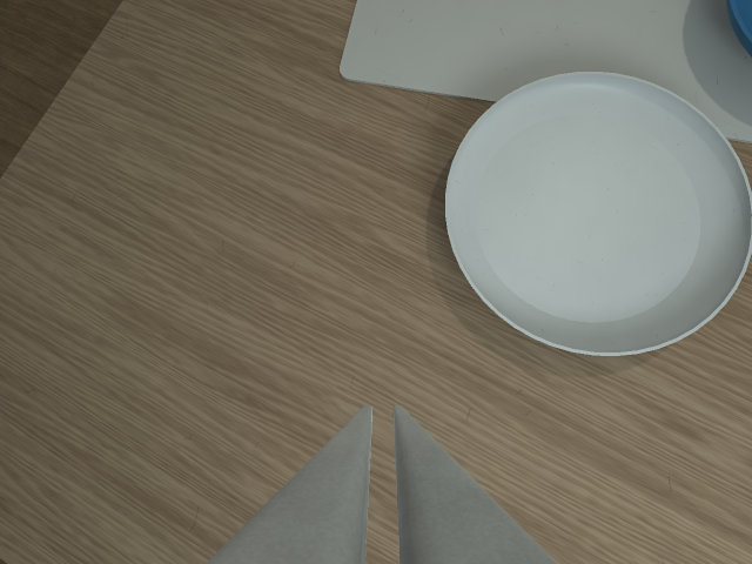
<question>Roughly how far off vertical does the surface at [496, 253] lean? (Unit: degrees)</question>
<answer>90</answer>
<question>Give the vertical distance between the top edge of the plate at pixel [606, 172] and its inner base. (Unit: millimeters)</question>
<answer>16</answer>
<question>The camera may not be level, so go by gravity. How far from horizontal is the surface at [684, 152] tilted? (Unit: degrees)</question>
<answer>23</answer>
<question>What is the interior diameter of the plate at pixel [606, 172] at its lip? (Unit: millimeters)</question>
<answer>183</answer>
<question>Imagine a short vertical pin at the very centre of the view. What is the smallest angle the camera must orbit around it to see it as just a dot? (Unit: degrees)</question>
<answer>12</answer>
